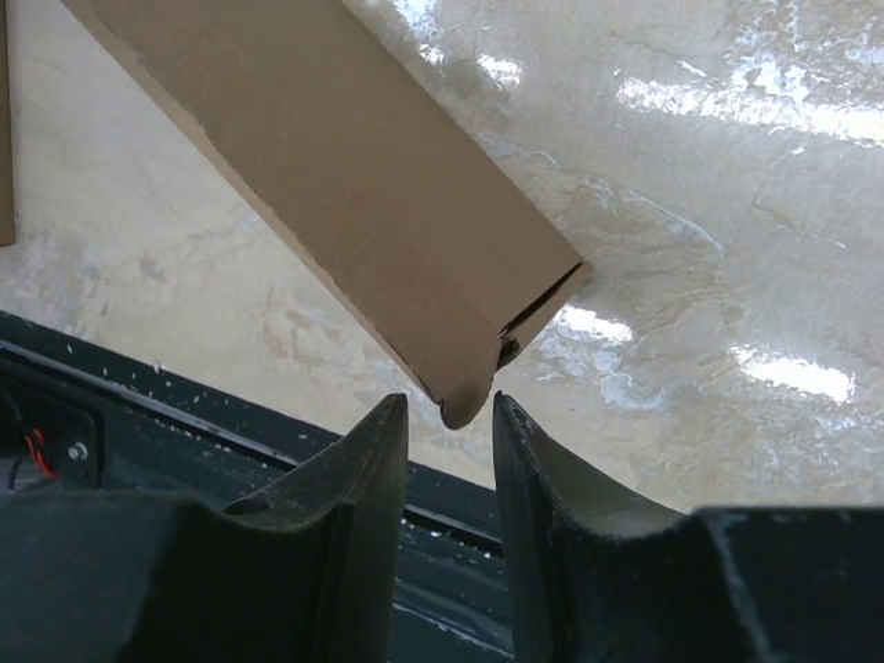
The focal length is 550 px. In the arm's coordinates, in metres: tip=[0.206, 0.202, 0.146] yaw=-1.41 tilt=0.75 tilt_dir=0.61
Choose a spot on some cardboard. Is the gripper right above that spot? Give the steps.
Cardboard: at (7, 210)
Spot straight below the gripper: (476, 382)
Error right in the picture ≈ -0.394 m
Error up in the picture ≈ 0.057 m
Picture right, in the arm's axes = (cos(yaw), sin(yaw)) = (cos(-1.41), sin(-1.41)) = (0.160, -0.987)
Picture up, in the arm's axes = (-sin(yaw), cos(yaw)) = (0.987, 0.160)
Move = error right * picture right + error up * picture up = -0.394 * (0.160, -0.987) + 0.057 * (0.987, 0.160) = (-0.007, 0.398) m
Target = tip + move = (0.206, 0.202) + (-0.007, 0.398) = (0.199, 0.600) m
Length of the move = sqrt((-0.007)^2 + 0.398^2) = 0.398 m
Lined up (within 0.02 m)? 0.398 >= 0.02, so no
